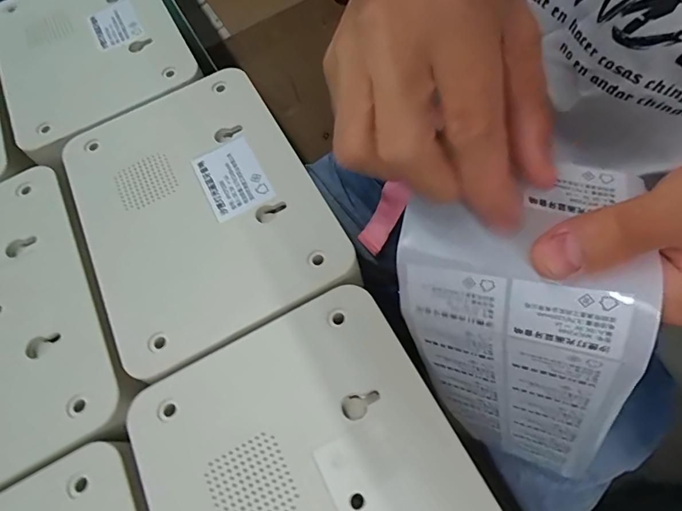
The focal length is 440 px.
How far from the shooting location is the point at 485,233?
17.9 cm

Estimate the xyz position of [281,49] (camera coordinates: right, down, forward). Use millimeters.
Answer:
(-105, -366, 774)

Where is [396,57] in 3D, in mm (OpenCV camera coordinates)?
(20, -70, 153)

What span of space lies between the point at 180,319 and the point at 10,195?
116mm

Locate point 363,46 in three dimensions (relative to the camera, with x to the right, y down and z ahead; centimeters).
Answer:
(0.8, -7.8, 16.3)

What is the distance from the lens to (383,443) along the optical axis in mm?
152

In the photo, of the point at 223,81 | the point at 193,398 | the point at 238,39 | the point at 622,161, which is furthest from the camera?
the point at 238,39

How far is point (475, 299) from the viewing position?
182 millimetres

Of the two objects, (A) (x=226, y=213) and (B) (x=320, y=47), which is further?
(B) (x=320, y=47)

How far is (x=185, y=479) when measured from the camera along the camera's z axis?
0.153 meters

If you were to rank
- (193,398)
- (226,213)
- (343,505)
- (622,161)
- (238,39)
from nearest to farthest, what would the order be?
(343,505), (193,398), (226,213), (622,161), (238,39)

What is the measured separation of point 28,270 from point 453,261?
0.188m

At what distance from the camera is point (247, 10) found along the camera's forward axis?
1008 mm

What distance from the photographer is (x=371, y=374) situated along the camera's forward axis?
0.532ft

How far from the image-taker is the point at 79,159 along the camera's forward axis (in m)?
0.218

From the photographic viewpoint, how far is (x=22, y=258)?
0.198 metres

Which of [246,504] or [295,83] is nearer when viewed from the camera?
[246,504]

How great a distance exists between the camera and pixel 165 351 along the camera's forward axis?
0.567 feet

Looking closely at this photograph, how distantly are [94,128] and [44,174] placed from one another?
0.034 meters

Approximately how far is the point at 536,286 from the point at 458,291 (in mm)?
31

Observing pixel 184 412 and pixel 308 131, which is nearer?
pixel 184 412

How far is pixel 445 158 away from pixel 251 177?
9.2 cm

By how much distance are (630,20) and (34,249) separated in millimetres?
304
